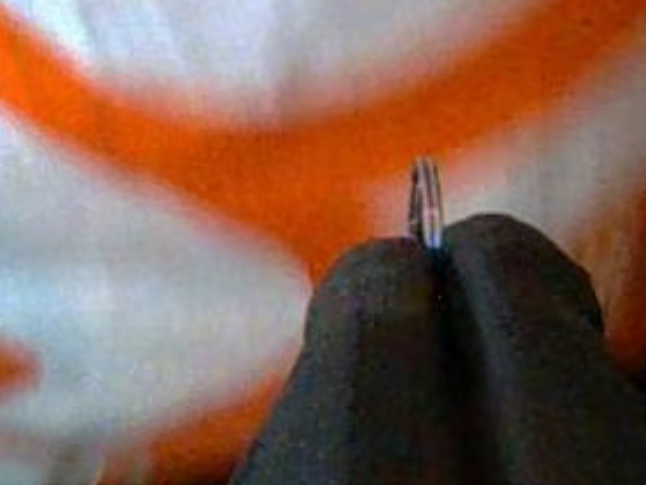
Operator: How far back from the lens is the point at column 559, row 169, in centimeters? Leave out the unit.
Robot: 19.5
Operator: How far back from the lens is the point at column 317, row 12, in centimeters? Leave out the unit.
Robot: 15.7
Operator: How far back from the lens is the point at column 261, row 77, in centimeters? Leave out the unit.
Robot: 16.6
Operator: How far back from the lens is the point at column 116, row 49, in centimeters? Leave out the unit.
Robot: 16.0
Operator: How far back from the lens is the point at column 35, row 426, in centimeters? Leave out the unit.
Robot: 24.6
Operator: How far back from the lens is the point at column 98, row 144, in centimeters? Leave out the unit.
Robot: 17.6
